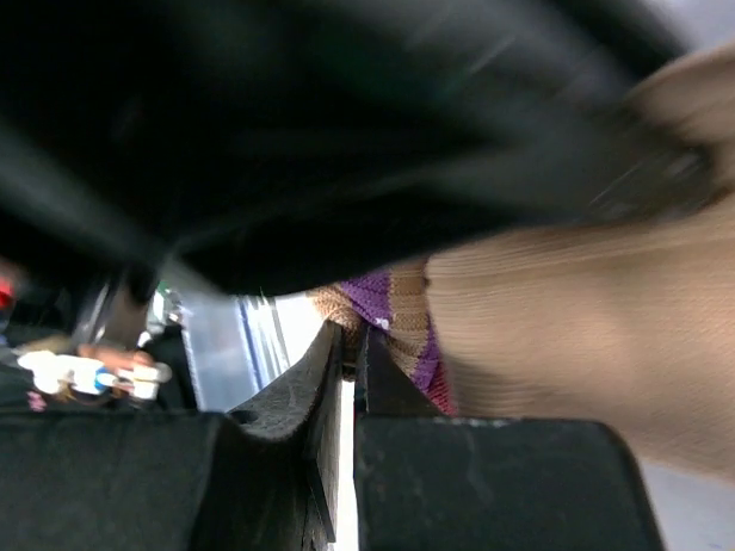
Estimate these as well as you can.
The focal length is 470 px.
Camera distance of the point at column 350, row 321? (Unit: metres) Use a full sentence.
The point at column 350, row 321 has a depth from the camera of 0.13 metres.
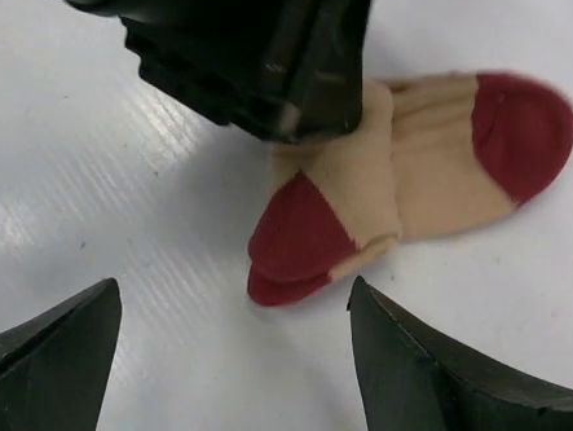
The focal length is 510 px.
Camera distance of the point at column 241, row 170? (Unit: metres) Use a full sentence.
The point at column 241, row 170 has a depth from the camera of 0.26 metres.
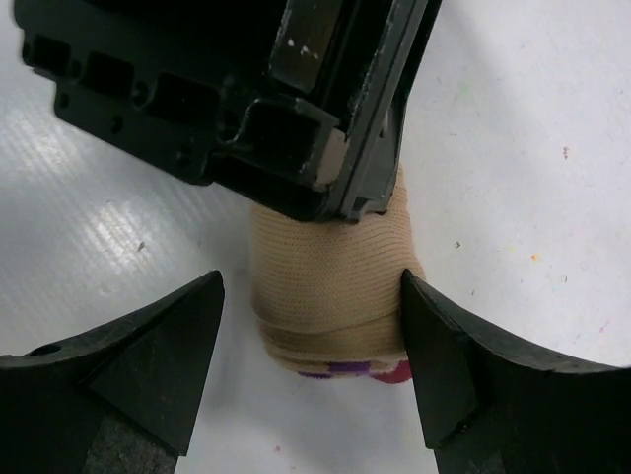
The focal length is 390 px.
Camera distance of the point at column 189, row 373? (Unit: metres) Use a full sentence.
The point at column 189, row 373 has a depth from the camera of 0.11 metres.
